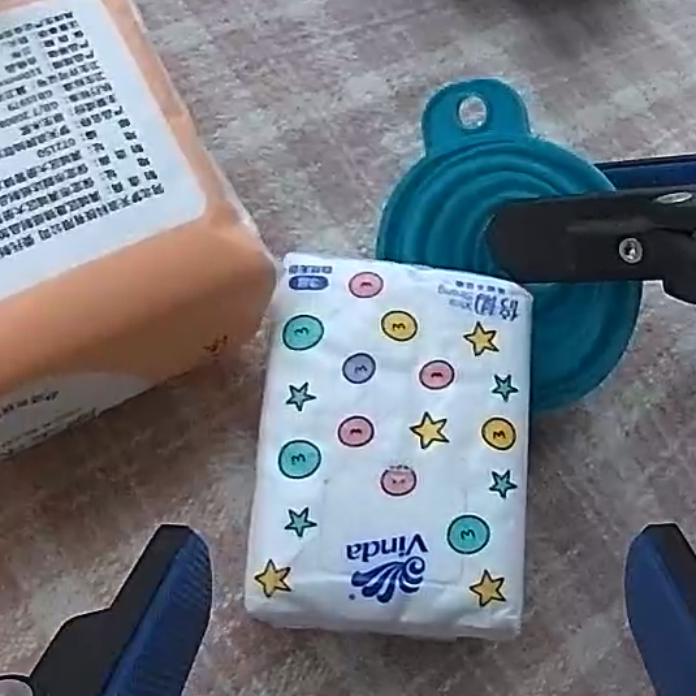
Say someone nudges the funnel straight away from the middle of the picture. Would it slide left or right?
right
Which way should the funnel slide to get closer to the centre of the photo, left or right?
left
